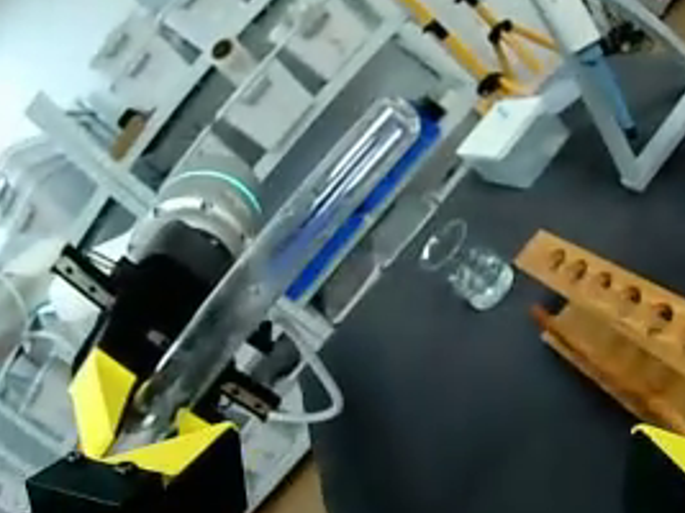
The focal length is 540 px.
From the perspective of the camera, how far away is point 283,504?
2.26 metres

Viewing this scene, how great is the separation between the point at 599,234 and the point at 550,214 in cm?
10.2

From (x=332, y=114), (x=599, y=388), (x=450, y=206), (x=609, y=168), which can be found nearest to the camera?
(x=599, y=388)

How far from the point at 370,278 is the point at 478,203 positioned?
1.51m

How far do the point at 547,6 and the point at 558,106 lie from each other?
0.31m

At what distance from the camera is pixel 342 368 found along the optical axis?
2.573 feet

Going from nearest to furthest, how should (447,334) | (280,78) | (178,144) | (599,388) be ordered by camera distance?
1. (599,388)
2. (447,334)
3. (280,78)
4. (178,144)

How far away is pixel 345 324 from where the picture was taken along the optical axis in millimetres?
881

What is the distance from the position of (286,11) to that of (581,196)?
1.60 meters

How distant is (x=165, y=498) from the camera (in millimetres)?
77

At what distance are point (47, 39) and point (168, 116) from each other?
100.1 centimetres

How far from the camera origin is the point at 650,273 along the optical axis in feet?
1.29

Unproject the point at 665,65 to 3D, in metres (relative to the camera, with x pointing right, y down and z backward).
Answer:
(0.386, -0.236, -0.544)

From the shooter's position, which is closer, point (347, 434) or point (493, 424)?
point (493, 424)

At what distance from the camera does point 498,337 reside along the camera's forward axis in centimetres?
51.7

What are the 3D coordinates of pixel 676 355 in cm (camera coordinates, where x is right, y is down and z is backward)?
(16.6, 5.2, -23.3)

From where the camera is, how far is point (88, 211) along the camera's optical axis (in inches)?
74.05

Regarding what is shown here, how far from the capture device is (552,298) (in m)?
0.48

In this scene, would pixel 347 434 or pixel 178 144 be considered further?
pixel 178 144

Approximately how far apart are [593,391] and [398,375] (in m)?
0.29

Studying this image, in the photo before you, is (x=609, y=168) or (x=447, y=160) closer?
(x=609, y=168)

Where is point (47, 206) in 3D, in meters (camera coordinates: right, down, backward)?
(-1.140, -0.179, -1.850)

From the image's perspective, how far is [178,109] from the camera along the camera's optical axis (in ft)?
6.93
